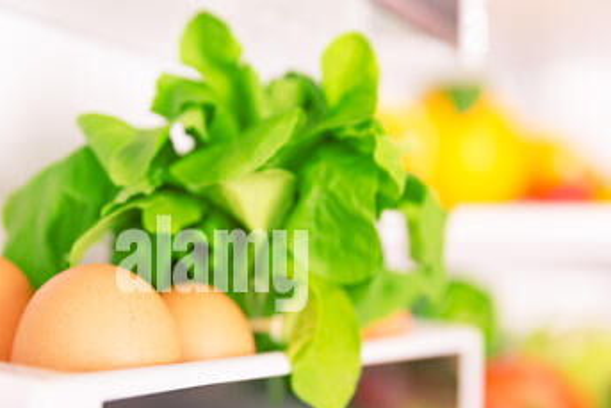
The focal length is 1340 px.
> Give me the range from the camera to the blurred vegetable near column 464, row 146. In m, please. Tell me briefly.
The depth is 0.779 m.
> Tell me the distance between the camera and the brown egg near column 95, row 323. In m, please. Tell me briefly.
0.429 m or so.
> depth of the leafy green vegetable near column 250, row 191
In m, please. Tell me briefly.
It's roughly 0.482 m from the lens.
